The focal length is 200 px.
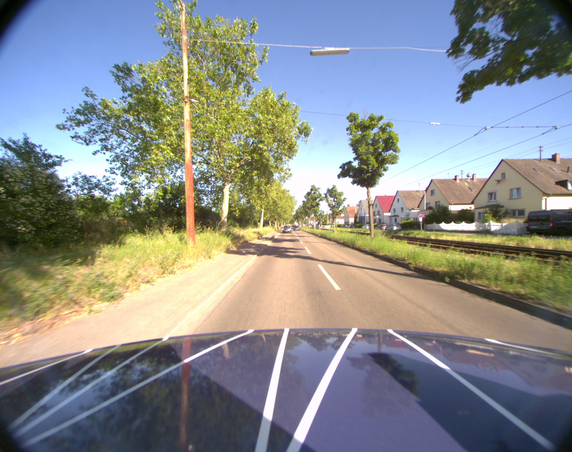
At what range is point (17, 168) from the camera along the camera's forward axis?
8088mm

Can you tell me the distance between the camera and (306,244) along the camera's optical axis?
52.7 feet

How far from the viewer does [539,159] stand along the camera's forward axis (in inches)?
1101

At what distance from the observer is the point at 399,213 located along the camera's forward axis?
5524cm

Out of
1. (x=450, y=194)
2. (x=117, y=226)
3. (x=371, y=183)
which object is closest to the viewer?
(x=371, y=183)

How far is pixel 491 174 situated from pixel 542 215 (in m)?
13.7

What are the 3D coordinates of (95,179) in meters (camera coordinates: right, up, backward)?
(-11.12, 2.84, -11.66)

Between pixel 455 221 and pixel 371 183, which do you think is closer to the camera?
pixel 371 183

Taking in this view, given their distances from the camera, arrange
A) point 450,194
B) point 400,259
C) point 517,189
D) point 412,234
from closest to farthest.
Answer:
point 400,259
point 412,234
point 517,189
point 450,194

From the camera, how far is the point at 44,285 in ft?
10.4

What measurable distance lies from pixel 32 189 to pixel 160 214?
9834mm

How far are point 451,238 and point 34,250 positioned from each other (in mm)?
24681

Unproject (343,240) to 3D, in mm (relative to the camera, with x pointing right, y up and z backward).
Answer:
(4250, -898, -15032)

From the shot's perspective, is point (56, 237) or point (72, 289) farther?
point (56, 237)

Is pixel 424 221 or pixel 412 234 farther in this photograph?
pixel 424 221

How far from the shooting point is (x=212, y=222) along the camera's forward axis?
26.6 m

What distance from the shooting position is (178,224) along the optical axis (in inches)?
750

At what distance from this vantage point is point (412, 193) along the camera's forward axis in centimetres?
5441

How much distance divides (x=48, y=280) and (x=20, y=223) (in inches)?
310

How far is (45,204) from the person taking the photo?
324 inches

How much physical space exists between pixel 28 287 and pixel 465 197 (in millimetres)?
52149

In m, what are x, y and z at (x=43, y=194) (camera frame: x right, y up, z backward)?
(-10.25, 1.43, -8.45)

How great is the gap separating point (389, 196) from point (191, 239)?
2856 inches
